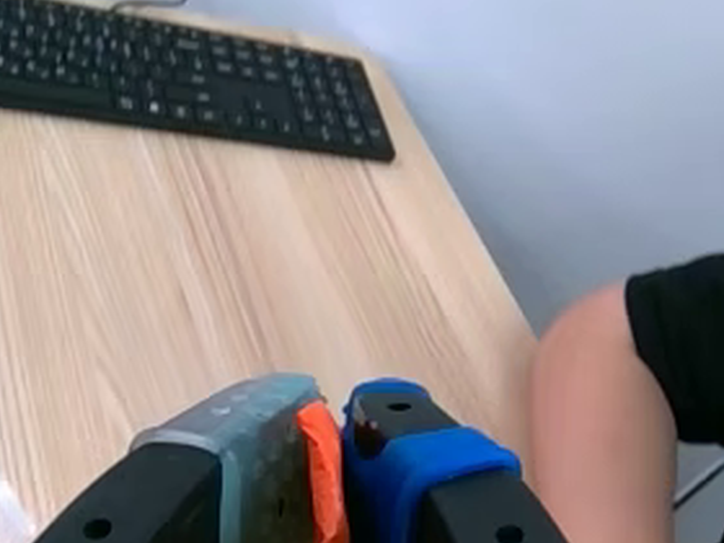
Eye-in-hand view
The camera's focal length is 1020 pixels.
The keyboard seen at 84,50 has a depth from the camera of 731 millimeters.
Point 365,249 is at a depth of 717 millimeters.
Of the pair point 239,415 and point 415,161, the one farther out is point 415,161.
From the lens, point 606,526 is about 547 millimeters away.
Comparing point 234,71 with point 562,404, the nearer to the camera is point 562,404.
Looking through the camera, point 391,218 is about 754 millimeters away.
